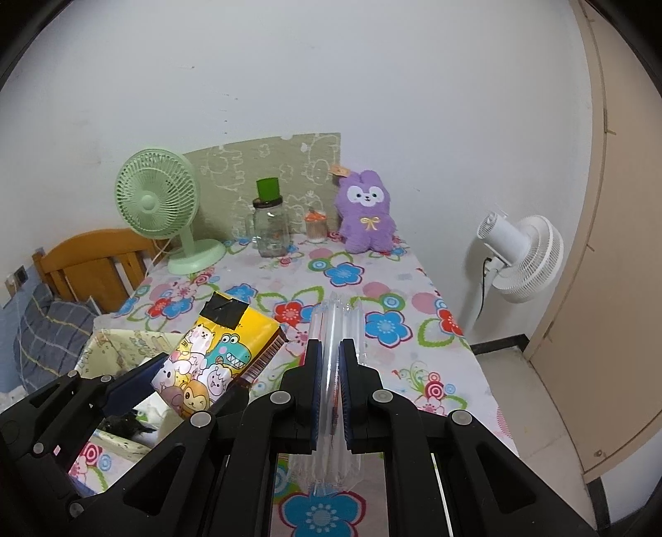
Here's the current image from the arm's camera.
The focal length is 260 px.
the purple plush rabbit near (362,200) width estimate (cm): 12
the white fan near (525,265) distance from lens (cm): 56
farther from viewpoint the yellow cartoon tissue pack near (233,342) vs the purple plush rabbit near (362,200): purple plush rabbit
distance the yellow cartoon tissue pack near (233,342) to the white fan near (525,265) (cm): 74
